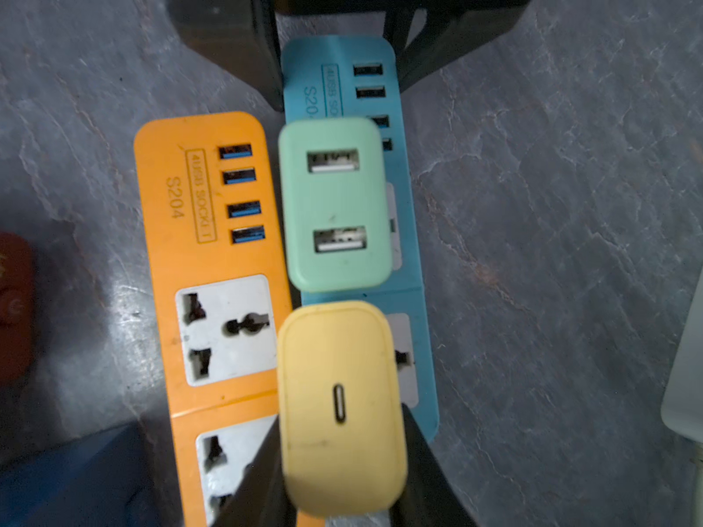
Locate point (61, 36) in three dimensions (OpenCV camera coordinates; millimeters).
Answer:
(-132, -96, 126)

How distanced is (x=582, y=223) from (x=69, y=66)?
0.269 metres

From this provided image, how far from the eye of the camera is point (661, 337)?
0.590ft

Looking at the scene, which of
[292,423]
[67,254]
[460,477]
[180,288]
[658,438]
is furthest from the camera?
[658,438]

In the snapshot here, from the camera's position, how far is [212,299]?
0.103 metres

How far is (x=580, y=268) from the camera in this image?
0.563ft

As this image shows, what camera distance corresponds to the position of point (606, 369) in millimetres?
171

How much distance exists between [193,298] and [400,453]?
0.082 meters

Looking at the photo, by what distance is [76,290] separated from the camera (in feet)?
0.400

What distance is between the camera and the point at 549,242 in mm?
168

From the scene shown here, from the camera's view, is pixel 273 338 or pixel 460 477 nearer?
pixel 273 338

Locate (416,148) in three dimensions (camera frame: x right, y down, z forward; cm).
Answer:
(3.4, -5.7, 15.6)

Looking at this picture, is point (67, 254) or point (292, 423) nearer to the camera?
point (292, 423)

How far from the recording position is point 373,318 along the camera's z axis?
0.070 metres

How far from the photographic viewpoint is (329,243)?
79 mm

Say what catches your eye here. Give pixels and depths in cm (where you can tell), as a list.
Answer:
- yellow plug (340,402)
- blue power strip (312,59): 11.2 cm
- mint-green plug (336,206): 7.8 cm

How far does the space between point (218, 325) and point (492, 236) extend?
0.140 metres

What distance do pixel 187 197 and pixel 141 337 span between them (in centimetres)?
6.6
